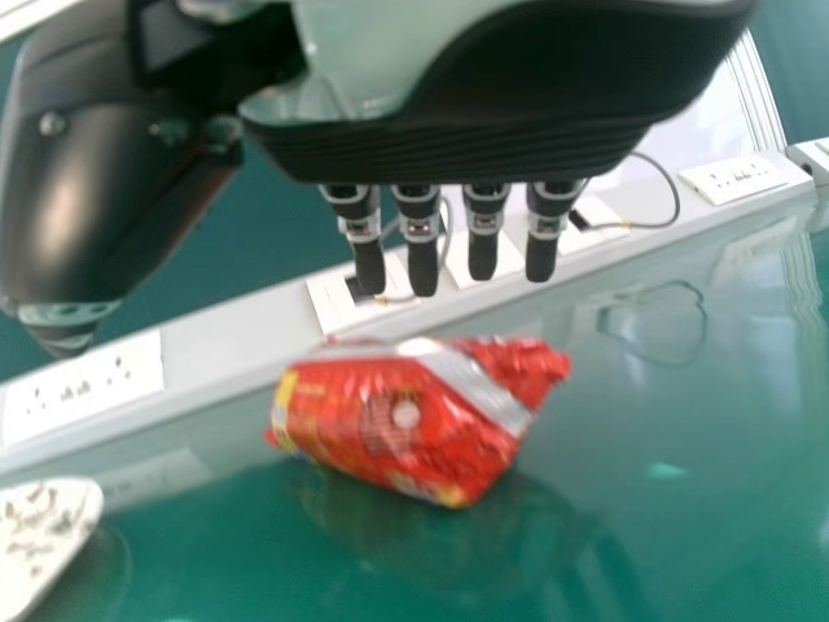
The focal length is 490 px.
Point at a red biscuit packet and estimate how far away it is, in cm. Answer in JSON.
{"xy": [421, 417], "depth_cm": 14.1}
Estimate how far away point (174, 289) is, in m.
0.513
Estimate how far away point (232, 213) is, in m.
0.522
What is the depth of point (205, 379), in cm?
45.7
